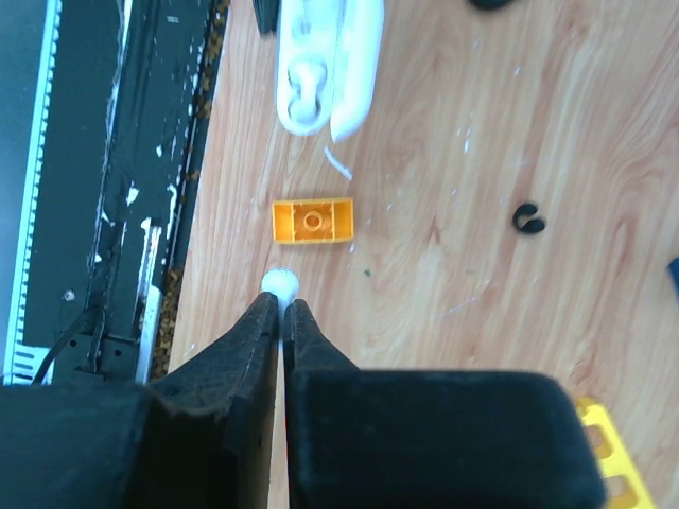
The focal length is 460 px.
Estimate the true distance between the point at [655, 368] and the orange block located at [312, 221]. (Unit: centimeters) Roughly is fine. The estimated distance from the orange block located at [312, 221] to the point at [655, 368] is 33cm.
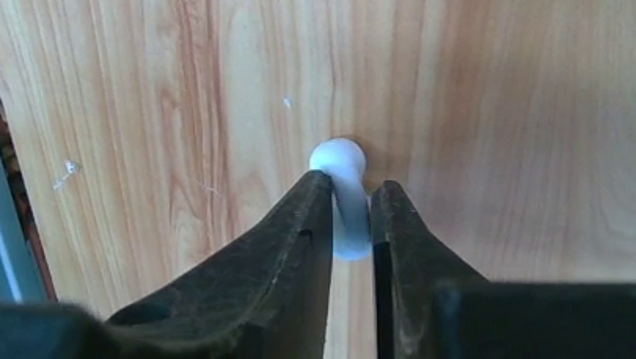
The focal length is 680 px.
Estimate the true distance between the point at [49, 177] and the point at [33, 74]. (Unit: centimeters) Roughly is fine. The estimated distance from the point at [33, 74] to the point at [49, 177] is 4cm.
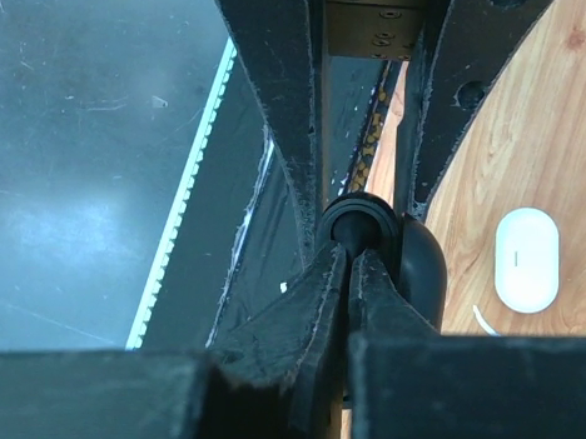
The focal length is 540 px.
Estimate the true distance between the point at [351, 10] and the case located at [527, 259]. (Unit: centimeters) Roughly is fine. The estimated distance from the case located at [527, 259] to the point at [351, 10] is 24cm.
